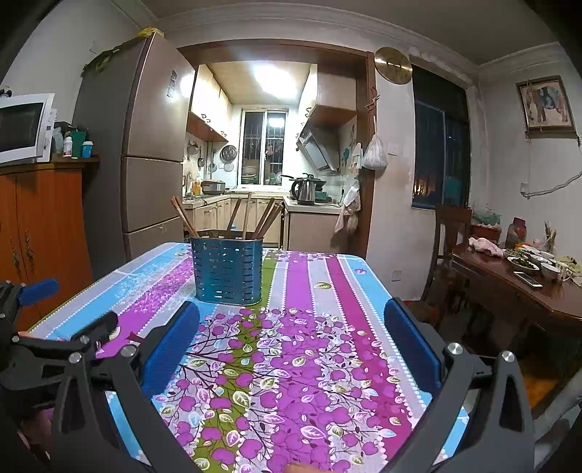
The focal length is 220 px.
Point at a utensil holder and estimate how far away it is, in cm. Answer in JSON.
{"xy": [227, 265], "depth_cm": 42.2}
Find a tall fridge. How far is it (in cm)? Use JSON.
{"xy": [134, 102], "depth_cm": 67.4}
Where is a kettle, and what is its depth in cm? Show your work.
Location: (304, 186)
Endpoints: (291, 186), (315, 190)
Apparent size = √((315 − 291)² + (190 − 186)²) = 24 px
True size ≈ 22.4 cm
Distance from the camera = focal length × true size / apparent size = 220 × 22.4 / 24 = 205.3 cm
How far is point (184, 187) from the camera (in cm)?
252.3
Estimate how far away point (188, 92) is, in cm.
112.6
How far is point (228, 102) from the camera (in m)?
2.86
